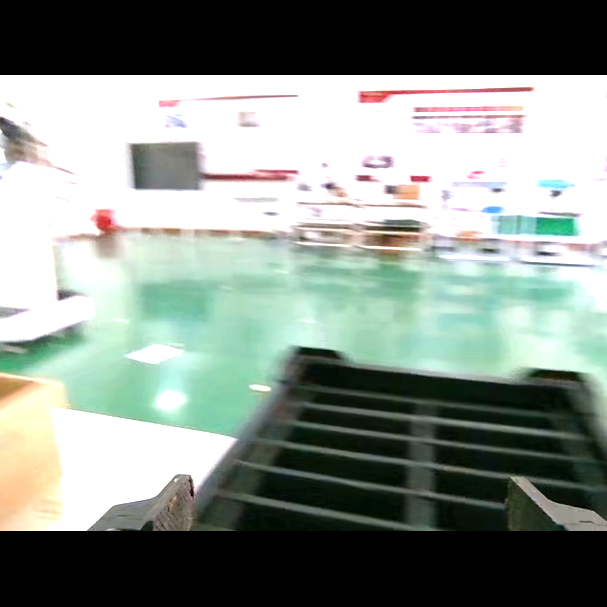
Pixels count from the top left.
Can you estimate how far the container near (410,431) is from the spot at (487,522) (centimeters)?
Somewhere around 13 centimetres.
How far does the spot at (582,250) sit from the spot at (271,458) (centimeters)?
About 590 centimetres, straight-line.
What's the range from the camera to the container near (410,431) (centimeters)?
The camera is 45 centimetres from the container near (410,431).
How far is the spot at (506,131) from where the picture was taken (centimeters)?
Approximately 551 centimetres.
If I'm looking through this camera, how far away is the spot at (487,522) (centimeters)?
That's 33 centimetres.
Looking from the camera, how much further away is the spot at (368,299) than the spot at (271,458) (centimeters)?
It's 343 centimetres deeper.
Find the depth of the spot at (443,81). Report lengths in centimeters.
560 centimetres, roughly.
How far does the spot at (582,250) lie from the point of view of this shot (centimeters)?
That's 515 centimetres.
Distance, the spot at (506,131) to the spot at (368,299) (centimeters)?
Straight line: 341 centimetres.
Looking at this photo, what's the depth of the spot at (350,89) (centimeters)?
Approximately 593 centimetres.
